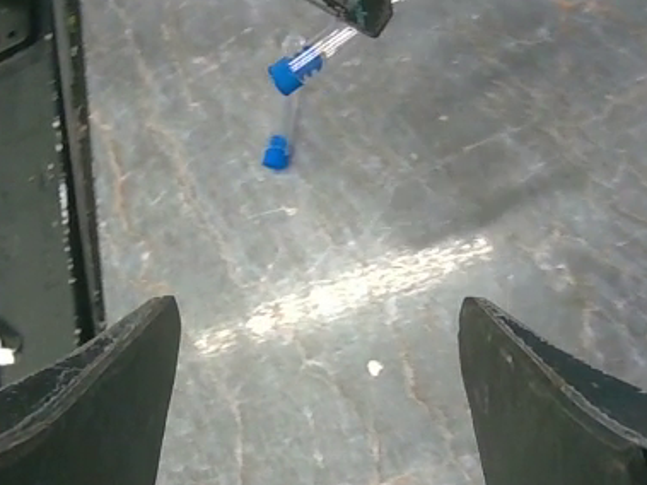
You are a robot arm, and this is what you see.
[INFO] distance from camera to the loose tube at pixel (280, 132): 387 millimetres
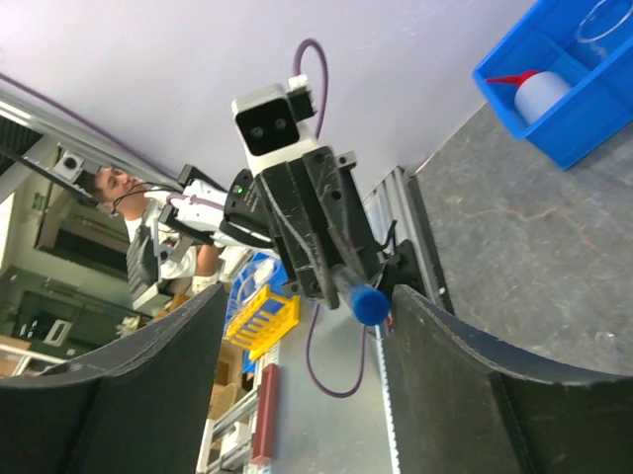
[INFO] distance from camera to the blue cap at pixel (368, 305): 144 millimetres
